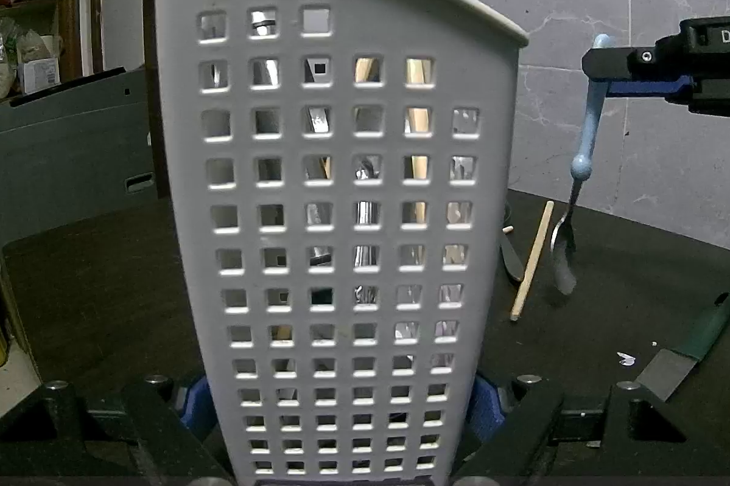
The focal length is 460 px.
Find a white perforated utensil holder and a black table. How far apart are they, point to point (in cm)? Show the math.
White perforated utensil holder: at (181, 194), depth ≈ 7.1 cm
Black table: at (643, 267), depth ≈ 29.4 cm
Gap in the image plane ≈ 26.4 cm
Depth gap = 29.4 − 7.1 = 22.3 cm
Total distance = √(gap in the image plane² + depth gap²) = √(26.4² + 22.3²) = 34.6 cm
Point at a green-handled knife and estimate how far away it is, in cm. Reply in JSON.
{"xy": [686, 353], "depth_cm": 19.1}
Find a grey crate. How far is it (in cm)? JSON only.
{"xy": [65, 152], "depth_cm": 86.8}
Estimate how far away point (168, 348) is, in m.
0.226
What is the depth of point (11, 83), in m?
1.368
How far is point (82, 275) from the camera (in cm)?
30.6
